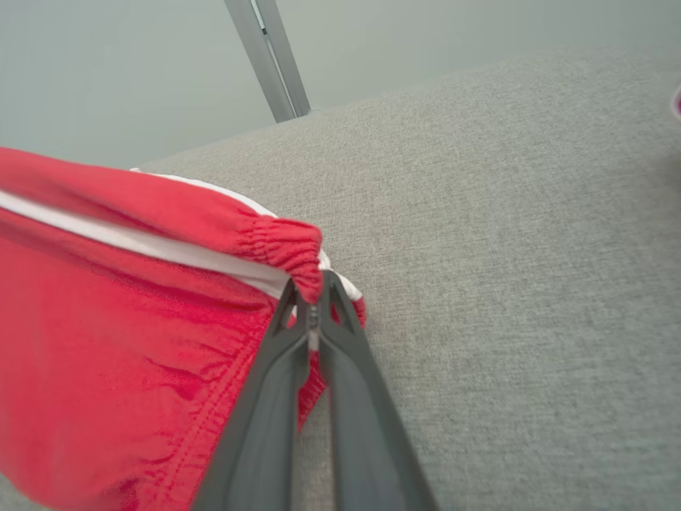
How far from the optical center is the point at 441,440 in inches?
4.64

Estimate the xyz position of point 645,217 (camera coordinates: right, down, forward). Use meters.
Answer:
(0.124, -0.016, 0.154)

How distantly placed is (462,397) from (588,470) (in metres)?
0.037

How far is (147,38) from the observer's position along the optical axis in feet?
1.794

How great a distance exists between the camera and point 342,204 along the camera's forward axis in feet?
0.681

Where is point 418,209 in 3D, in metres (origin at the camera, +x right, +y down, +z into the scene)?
(0.040, -0.024, 0.189)

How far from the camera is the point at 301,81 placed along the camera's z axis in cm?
62.5

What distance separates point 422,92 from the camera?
0.298 m

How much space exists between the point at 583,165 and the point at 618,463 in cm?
13.5

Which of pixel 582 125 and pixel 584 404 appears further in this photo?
pixel 582 125

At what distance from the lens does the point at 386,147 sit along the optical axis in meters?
0.240

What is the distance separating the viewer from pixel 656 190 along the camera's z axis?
0.162 metres

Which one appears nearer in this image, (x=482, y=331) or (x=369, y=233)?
(x=482, y=331)

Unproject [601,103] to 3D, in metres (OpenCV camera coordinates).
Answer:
(0.150, -0.088, 0.215)

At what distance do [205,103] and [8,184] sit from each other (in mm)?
559

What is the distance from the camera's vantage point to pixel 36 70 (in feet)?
1.866

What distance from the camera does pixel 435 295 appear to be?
0.152m

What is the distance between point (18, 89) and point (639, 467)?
93.6cm

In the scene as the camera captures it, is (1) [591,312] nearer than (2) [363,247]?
Yes

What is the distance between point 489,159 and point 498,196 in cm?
3.4

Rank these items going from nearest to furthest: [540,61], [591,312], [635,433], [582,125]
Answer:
[635,433]
[591,312]
[582,125]
[540,61]

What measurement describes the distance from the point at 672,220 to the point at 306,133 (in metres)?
0.240

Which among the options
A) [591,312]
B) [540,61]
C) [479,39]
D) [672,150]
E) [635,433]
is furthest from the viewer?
[479,39]
